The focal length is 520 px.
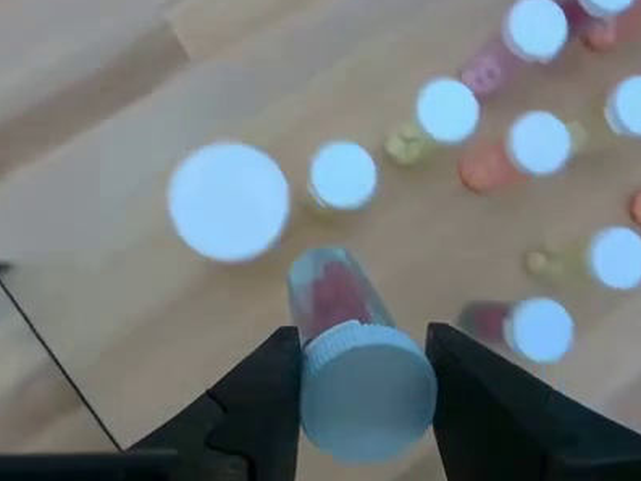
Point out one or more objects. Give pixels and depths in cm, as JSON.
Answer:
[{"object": "standing bottles", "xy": [541, 142], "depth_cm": 22.2}]

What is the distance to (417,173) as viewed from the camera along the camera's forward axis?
286 mm

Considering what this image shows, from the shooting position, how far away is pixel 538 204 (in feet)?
0.963

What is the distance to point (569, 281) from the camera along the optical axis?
0.979 ft

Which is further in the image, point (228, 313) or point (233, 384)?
point (228, 313)

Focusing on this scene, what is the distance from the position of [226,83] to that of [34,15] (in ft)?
0.382

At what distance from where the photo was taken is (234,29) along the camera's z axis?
319 millimetres

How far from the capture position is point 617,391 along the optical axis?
0.336 meters

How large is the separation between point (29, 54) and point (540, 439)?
336mm

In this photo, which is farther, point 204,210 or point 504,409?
point 204,210

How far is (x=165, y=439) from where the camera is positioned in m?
0.061

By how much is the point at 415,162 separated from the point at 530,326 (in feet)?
0.350

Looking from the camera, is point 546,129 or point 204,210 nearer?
point 204,210

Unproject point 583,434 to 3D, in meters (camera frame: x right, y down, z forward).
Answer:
(0.031, 0.023, 0.061)

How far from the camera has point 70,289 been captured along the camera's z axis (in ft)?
0.856

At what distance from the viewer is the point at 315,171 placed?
207mm

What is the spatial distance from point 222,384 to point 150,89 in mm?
271

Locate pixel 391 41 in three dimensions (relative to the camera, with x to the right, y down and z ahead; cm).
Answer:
(3.9, -11.0, 29.3)
